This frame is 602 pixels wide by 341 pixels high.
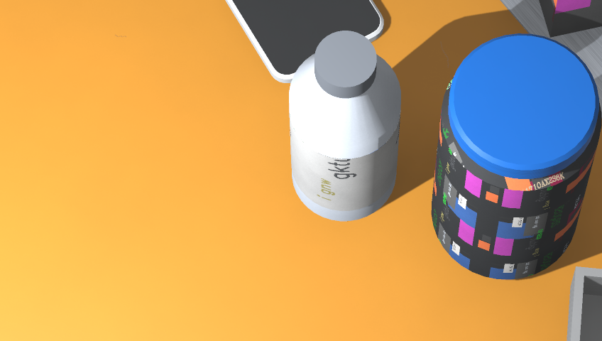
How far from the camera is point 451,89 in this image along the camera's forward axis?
1.16m

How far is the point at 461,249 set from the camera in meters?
1.25

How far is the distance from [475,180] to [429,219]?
129 millimetres

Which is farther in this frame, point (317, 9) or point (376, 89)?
point (317, 9)

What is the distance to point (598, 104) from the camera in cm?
115.2

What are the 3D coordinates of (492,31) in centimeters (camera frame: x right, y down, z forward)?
(10.5, -7.6, 133.1)

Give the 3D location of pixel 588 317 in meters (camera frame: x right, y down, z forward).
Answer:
(0.149, 0.076, 1.262)

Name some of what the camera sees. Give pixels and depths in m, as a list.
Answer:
- jar (514, 155): 1.140 m

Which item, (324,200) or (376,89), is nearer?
(376,89)

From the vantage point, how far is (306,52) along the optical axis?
131.8 centimetres

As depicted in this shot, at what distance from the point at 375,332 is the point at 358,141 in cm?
12.1

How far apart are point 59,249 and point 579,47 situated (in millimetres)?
302

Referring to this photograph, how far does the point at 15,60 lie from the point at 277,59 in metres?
0.14

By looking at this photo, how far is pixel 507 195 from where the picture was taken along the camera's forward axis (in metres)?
1.16

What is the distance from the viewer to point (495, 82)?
1155 millimetres

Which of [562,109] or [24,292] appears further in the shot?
[24,292]

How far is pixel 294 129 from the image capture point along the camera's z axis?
1217 mm

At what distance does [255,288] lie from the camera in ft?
4.18
